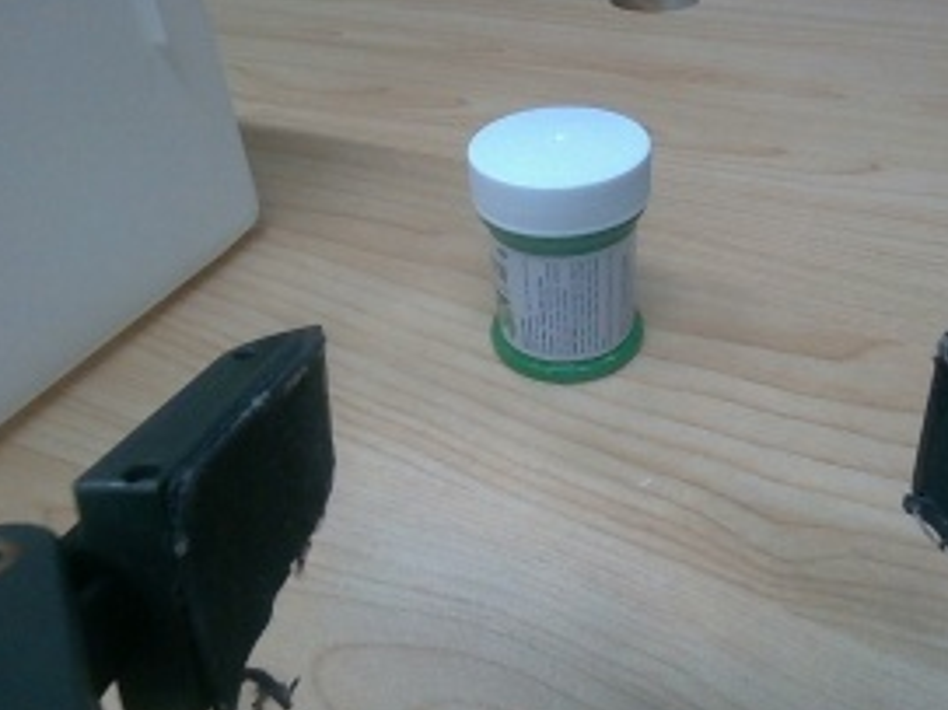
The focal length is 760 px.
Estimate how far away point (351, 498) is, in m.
0.161
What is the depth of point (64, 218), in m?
0.180
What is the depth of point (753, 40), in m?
0.370
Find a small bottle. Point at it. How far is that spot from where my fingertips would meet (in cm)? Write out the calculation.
Where the fingertips would meet: pixel (608, 383), depth ≈ 11.2 cm
Small bottle: pixel (557, 155), depth ≈ 16.2 cm
Ahead = object depth - fingertip depth = 16.2 - 11.2 = 5.0 cm
Right of the fingertips ≈ -0.7 cm
Down from the fingertips ≈ -4.5 cm
Distance = √(ahead² + right² + down²) = √(5.0² + (-0.7)² + (-4.5)²) = 6.8 cm
